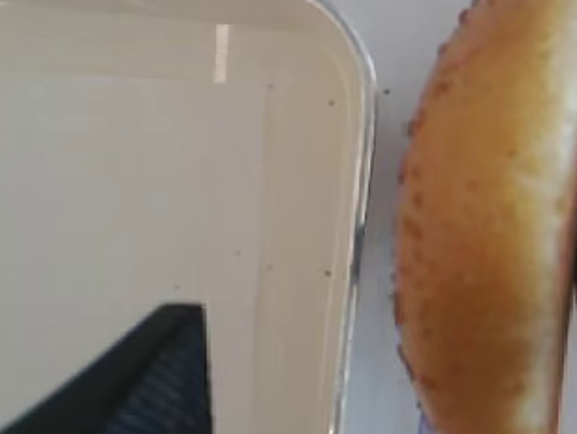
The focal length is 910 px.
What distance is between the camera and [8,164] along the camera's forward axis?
25.8cm

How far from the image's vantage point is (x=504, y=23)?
13.4cm

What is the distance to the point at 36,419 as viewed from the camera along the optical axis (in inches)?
3.65

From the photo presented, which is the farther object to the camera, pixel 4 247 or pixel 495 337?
pixel 4 247

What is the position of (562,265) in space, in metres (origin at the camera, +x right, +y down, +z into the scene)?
(0.038, 0.007, 0.125)

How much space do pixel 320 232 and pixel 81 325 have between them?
0.070 meters

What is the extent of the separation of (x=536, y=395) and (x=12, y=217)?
0.560 feet

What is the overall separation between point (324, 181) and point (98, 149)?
0.061m

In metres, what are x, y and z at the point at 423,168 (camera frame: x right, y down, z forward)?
(0.020, -0.007, 0.135)

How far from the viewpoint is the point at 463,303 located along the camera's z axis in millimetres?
128

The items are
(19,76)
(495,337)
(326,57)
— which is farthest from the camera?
(19,76)

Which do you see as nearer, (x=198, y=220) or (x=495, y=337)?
(x=495, y=337)

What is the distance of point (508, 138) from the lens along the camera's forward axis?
0.124 m

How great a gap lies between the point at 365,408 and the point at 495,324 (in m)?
0.118

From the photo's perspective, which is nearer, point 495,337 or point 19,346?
point 495,337

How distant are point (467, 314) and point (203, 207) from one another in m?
0.126

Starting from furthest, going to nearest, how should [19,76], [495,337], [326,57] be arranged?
1. [19,76]
2. [326,57]
3. [495,337]

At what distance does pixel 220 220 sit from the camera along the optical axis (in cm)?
24.3

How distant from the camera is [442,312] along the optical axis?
0.430 ft

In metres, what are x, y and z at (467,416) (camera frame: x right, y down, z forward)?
(0.027, 0.030, 0.136)

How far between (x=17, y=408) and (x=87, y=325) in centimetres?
3.1

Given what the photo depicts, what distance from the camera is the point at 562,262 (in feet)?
0.408

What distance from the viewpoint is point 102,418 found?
0.092m
